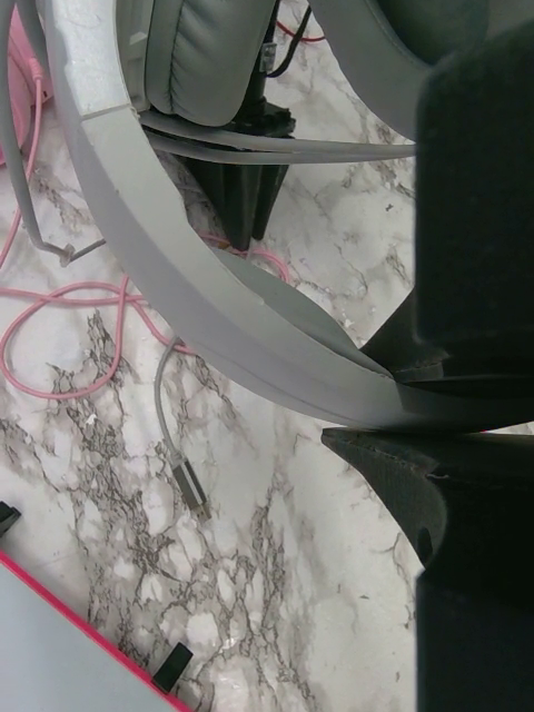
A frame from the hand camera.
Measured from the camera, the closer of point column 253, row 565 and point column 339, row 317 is point column 253, row 565.
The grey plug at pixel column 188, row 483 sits 0.36 m from the camera.
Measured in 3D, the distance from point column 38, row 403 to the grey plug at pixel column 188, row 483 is 0.13 m.
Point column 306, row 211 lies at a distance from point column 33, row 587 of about 0.37 m.
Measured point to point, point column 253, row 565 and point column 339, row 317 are 0.21 m apart.
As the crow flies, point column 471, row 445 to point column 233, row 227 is 0.35 m.
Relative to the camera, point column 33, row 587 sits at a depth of 0.30 m.
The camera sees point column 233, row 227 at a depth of 0.41 m.
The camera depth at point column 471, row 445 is 0.09 m.
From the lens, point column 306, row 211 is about 0.45 m away.
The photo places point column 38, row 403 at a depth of 0.37 m.
